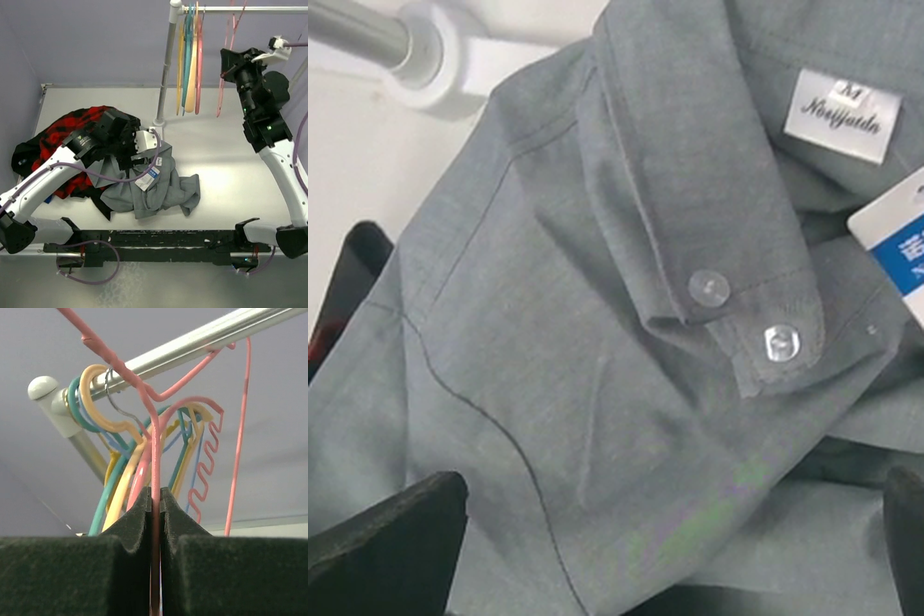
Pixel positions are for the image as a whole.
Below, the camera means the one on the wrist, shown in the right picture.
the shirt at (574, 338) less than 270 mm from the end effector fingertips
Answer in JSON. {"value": true}
